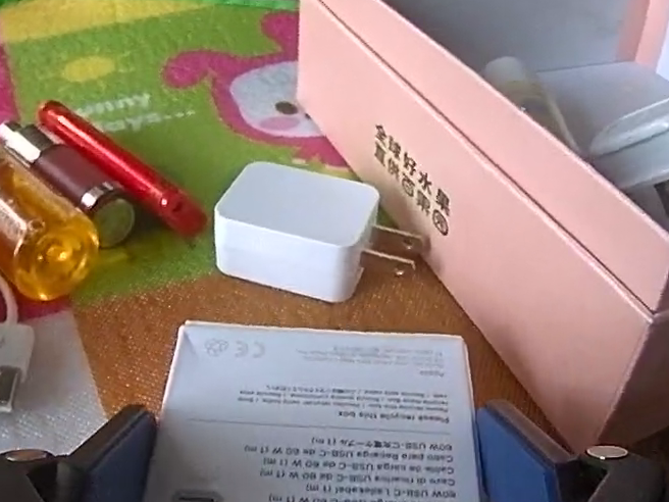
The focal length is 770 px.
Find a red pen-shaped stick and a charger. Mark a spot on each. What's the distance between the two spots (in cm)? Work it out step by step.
Red pen-shaped stick: pixel (175, 207), depth ≈ 23.4 cm
Charger: pixel (295, 230), depth ≈ 21.6 cm
Gap across the image ≈ 3.8 cm
Depth gap = 23.4 - 21.6 = 1.8 cm
Total distance = √(gap across the image² + depth gap²) = √(3.8² + 1.8²) = 4.2 cm
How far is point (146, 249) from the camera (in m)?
0.238
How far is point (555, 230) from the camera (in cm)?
17.2
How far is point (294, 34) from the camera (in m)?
0.372
